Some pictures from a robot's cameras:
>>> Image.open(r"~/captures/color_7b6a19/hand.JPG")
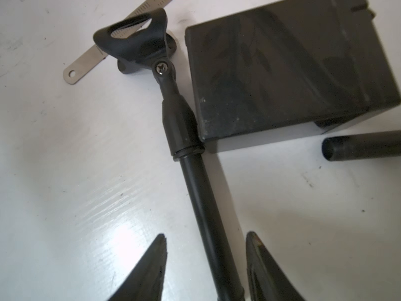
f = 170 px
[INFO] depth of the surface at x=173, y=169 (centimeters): 14
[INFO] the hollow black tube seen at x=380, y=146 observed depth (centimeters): 11
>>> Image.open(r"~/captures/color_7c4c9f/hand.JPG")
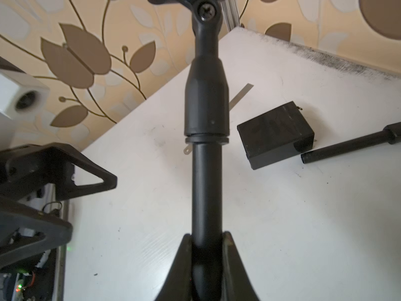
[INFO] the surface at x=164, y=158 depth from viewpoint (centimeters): 39
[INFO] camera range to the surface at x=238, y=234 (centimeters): 25
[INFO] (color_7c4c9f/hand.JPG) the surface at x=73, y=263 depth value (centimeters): 35
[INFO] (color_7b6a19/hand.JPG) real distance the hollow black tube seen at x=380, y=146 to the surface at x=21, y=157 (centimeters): 29
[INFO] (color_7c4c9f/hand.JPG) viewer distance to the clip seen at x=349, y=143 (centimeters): 24
